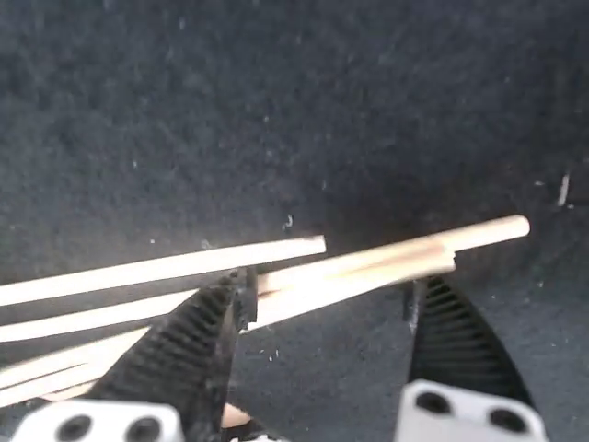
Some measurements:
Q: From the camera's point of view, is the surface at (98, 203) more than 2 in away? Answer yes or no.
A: yes
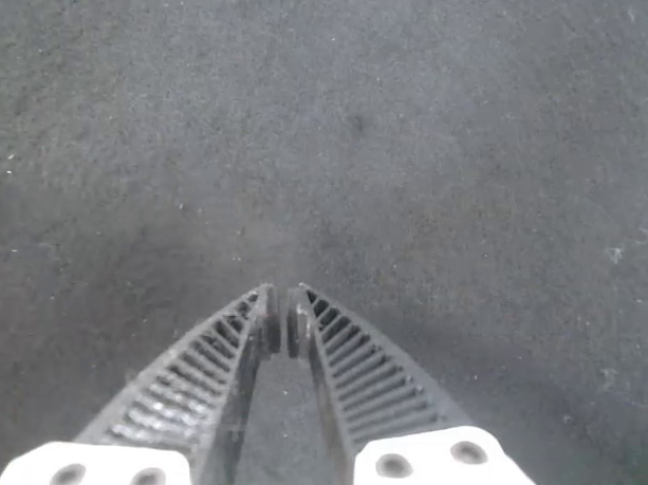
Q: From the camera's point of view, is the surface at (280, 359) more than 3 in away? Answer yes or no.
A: yes
